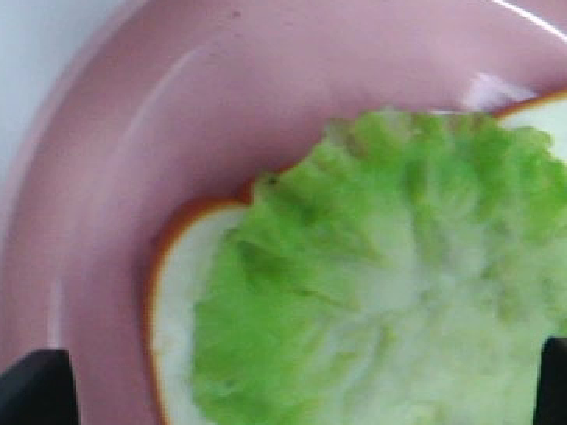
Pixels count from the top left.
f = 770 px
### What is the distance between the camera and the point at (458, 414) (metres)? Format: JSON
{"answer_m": 0.182}

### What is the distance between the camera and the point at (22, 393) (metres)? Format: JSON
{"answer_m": 0.102}

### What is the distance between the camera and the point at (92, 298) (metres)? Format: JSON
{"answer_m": 0.188}

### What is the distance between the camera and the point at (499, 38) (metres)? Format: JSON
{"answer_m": 0.205}

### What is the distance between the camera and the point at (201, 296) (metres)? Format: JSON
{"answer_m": 0.174}

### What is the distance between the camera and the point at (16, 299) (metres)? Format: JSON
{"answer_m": 0.173}

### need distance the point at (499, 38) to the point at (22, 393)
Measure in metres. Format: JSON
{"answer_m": 0.155}

